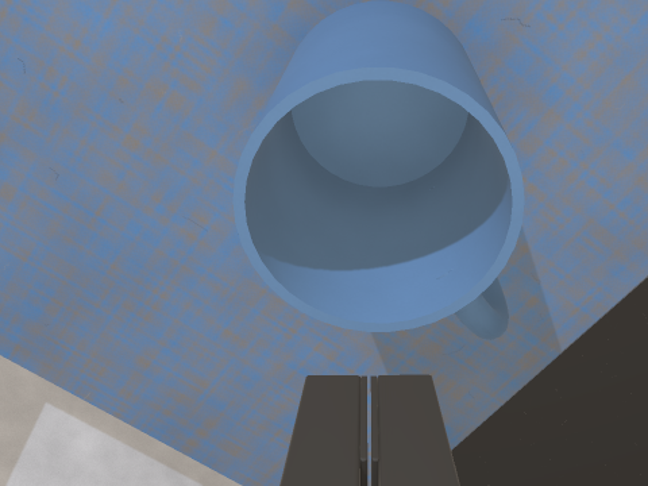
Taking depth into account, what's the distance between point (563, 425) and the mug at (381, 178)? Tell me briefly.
Somewhere around 1376 mm.
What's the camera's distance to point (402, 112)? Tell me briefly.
260 mm.
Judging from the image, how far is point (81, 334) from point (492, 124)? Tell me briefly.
They're about 236 mm apart.
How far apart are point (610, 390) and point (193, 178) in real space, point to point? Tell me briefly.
It comes to 1364 mm.
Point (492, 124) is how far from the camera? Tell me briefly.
It's roughly 161 mm from the lens.
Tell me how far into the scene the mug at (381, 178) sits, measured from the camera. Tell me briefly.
274 mm from the camera.
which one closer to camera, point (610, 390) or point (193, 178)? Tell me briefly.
It looks like point (193, 178) is nearer.
